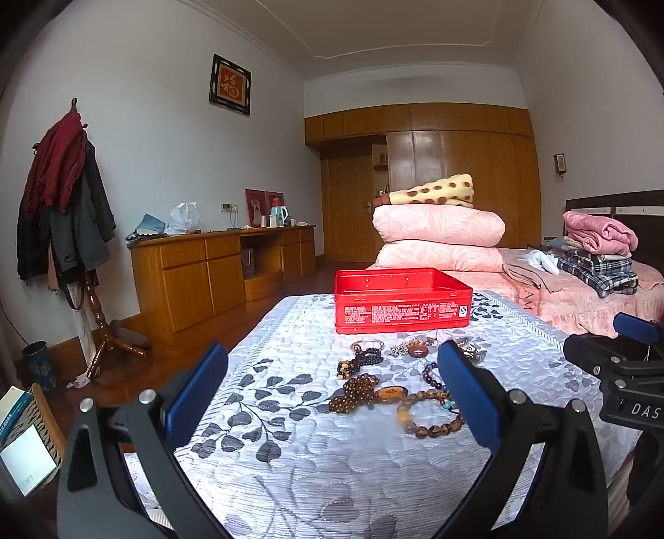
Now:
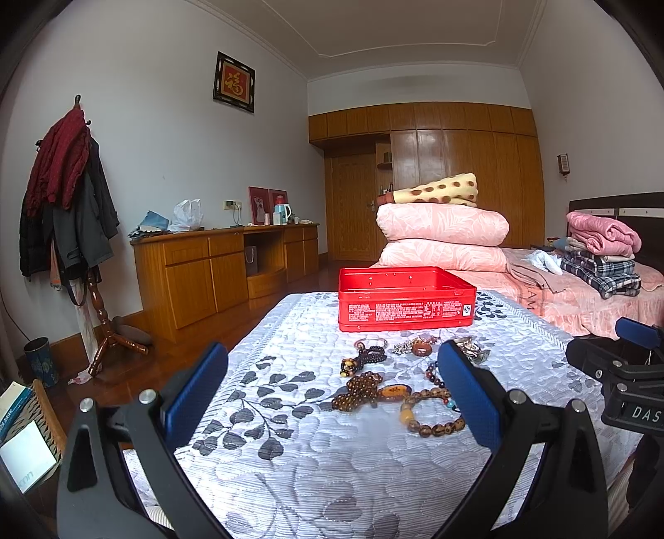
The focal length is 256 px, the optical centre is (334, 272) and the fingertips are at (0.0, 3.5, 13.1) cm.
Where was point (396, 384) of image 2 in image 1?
[392, 386]
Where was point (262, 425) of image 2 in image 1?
[260, 428]
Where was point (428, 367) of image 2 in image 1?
[425, 368]
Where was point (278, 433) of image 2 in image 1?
[276, 436]
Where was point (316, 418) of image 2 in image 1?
[313, 420]
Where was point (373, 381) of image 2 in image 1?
[369, 383]
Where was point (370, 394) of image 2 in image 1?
[366, 396]
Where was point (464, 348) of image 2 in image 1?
[461, 348]
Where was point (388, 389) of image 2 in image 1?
[385, 391]
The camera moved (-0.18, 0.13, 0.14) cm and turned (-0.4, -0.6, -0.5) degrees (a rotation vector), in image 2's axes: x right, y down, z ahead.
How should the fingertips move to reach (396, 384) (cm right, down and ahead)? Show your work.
Same point in image 1: (392, 386)
Lens distortion: small
Corrected for the turn = (392, 386) rotated by (0.4, 0.6, 0.5) degrees = (394, 385)
Parallax in x = 394 - 396 = -2 px, too small to triangulate
Estimated depth: about 26.1 cm
Right of the camera: about 7.0 cm
Down from the camera: about 12.6 cm
Offset = (right, down, depth) - fingertips = (7.0, 12.6, 26.1) - (0.0, 3.5, 13.1) = (7.0, 9.1, 13.0) cm
Is that point where the fingertips would close? no
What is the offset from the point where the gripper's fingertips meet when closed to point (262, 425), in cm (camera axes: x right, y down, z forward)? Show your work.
Same point in image 1: (260, 428)
Lens distortion: too large to triangulate
Estimated depth: about 20.3 cm
Right of the camera: about -6.7 cm
Down from the camera: about 14.4 cm
Offset = (right, down, depth) - fingertips = (-6.7, 14.4, 20.3) - (0.0, 3.5, 13.1) = (-6.7, 10.9, 7.2) cm
Is that point where the fingertips would close? no
